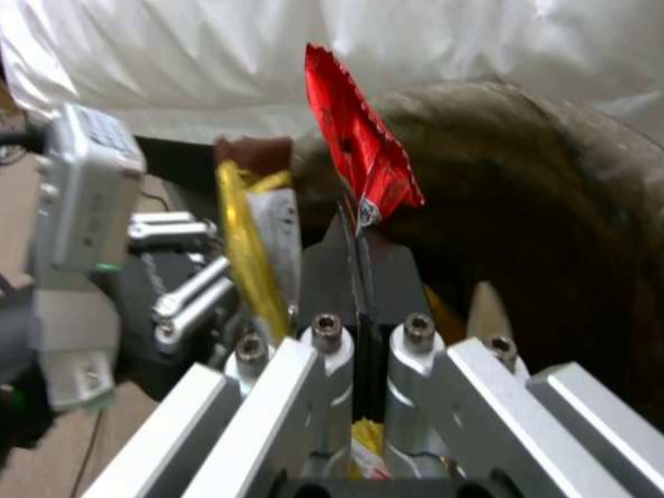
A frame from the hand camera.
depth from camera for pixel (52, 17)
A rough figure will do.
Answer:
49 cm
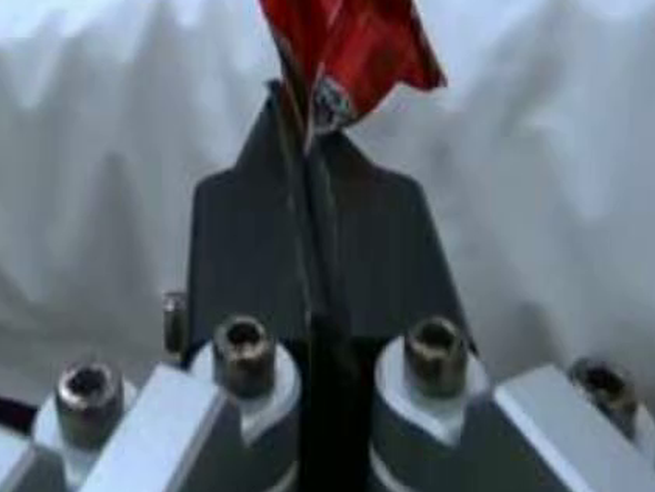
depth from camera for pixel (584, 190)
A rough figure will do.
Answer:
25 cm
